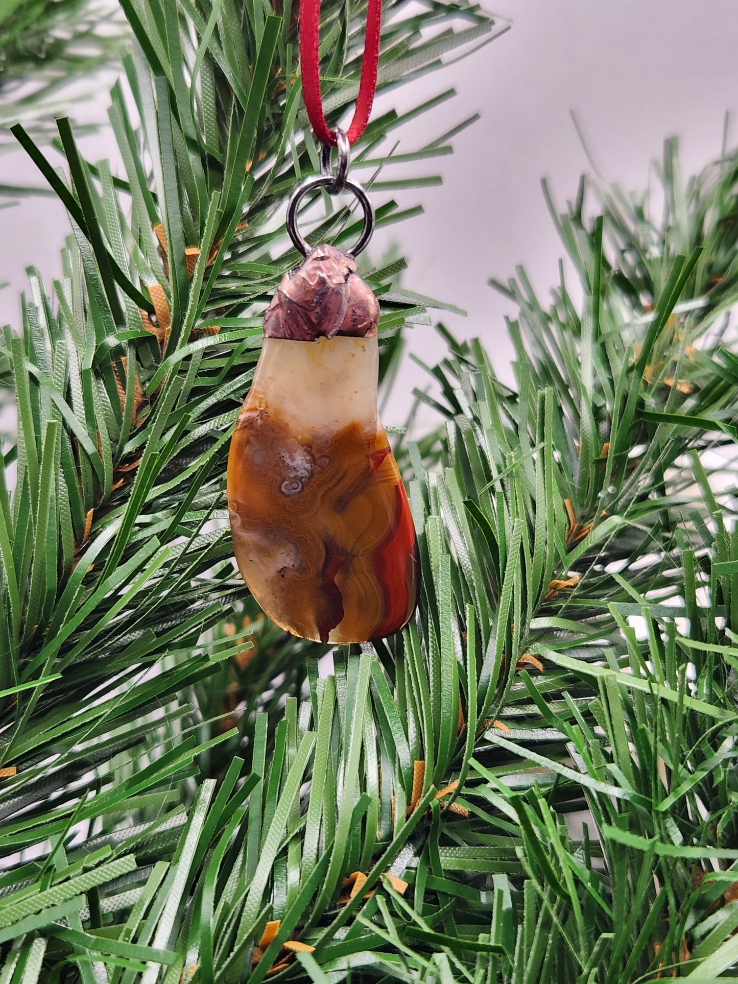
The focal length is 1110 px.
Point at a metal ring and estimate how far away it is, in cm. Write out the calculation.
Pixel: (328, 186)
Endpoints: (287, 205), (373, 217)
Apparent size = √((373 − 287)² + (217 − 205)²) = 87 px
Actual size ≈ 1.2 cm
Distance = focal length × actual size / apparent size = 1110 × 1.2 / 87 = 15.3 cm
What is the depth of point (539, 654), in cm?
14.1
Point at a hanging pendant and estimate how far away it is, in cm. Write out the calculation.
Pixel: (322, 465)
Endpoints: (318, 178), (334, 639)
Apparent size = √((334 − 318)² + (639 − 178)²) = 461 px
Actual size ≈ 6.3 cm
Distance = focal length × actual size / apparent size = 1110 × 6.3 / 461 = 15.2 cm
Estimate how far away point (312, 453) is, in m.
0.151
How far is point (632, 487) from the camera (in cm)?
15.3
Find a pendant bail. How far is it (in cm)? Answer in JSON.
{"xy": [340, 163], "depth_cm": 15.3}
